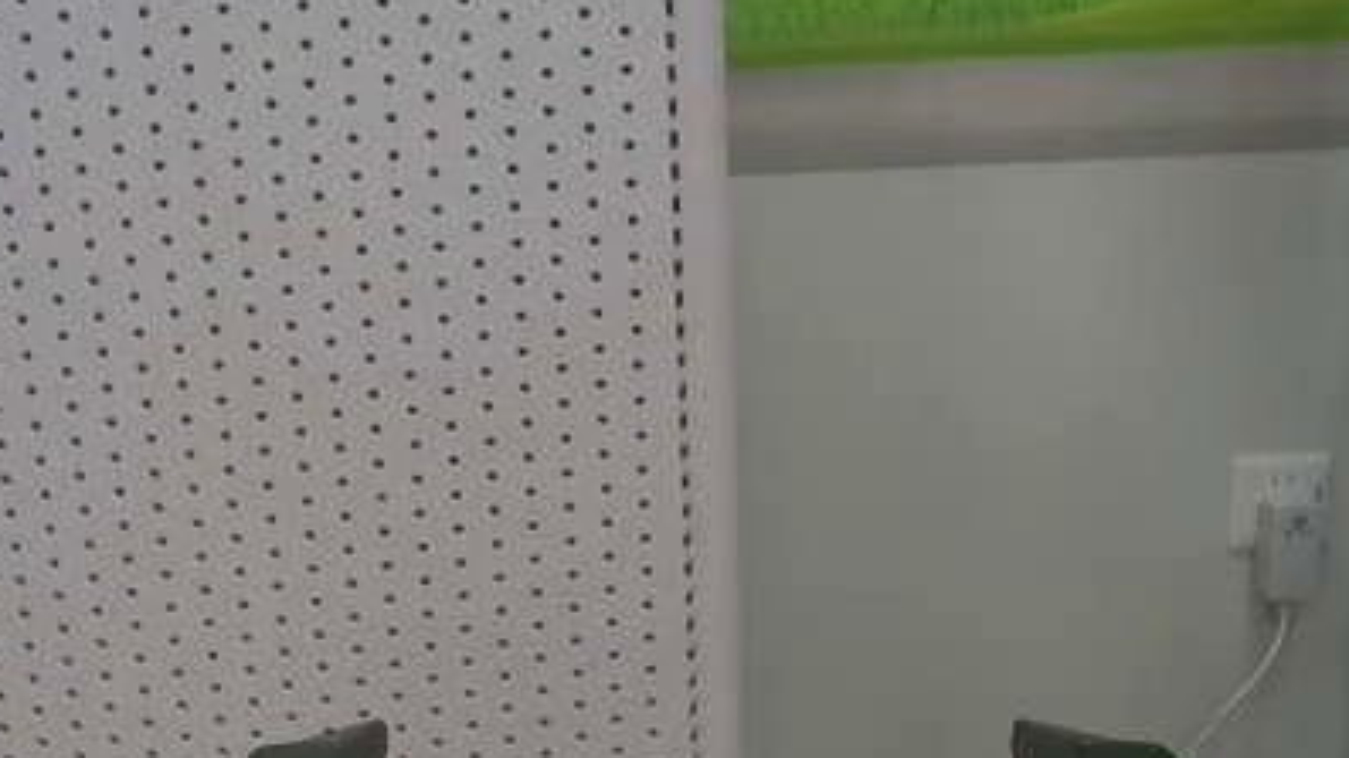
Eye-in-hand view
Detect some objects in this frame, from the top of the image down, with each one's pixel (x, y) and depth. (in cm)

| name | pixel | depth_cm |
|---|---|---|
| white wall socket | [1289, 477] | 115.6 |
| white power adapter | [1292, 535] | 113.9 |

